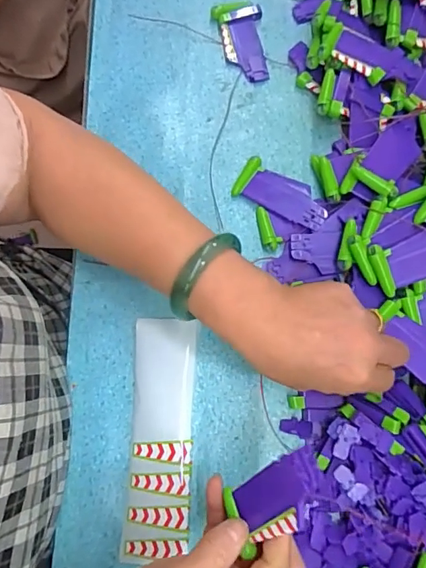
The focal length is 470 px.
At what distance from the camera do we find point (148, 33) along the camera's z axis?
0.488 m

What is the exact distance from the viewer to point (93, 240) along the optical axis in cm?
36.2

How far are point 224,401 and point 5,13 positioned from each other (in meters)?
0.611

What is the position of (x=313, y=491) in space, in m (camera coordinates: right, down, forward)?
(0.079, 0.164, 0.373)

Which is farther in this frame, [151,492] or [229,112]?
[229,112]

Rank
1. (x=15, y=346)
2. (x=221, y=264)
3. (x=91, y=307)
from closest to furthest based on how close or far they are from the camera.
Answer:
1. (x=15, y=346)
2. (x=221, y=264)
3. (x=91, y=307)

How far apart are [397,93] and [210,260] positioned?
0.852 ft

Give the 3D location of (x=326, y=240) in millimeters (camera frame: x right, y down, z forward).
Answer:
(101, -38, 421)

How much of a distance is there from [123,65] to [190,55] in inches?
2.72

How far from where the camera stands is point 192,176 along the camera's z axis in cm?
45.3

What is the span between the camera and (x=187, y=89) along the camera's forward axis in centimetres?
47.6

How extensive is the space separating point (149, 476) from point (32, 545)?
0.357ft

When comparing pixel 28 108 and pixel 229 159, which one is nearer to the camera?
pixel 28 108

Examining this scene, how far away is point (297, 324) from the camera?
12.49 inches

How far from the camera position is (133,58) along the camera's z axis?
48.1 centimetres

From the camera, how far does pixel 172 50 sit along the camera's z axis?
0.486 meters

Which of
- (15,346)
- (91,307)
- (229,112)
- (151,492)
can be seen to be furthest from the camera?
(229,112)

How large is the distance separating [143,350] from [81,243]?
106 mm

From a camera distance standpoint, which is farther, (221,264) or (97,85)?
(97,85)

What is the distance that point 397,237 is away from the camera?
387 mm

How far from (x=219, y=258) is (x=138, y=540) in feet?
0.760

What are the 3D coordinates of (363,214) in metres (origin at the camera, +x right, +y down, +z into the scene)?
(0.131, -0.060, 0.411)

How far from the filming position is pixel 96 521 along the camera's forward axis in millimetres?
380
